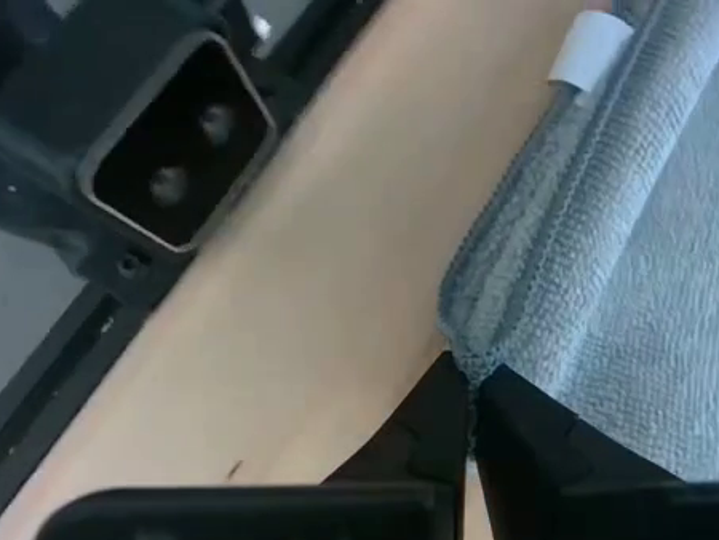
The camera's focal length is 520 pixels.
Input: Need the left-right offset of the cloth at (697,270) wrt the fingertips. Give it in cm. Tell me briefly.
Output: 6.0 cm to the right to line up with the cloth at (697,270).
Input: Question for the scene: gripper goes 7 cm ahead in its facing direction — is the cloth at (697,270) still beyond it?
Output: no
Input: displacement to the small white tag at (601,32), fingertip origin, gripper axes
Give it in cm. Tell me briefly.
Output: You'd move 3.5 cm to the right, 7.2 cm up and 5.9 cm forward.
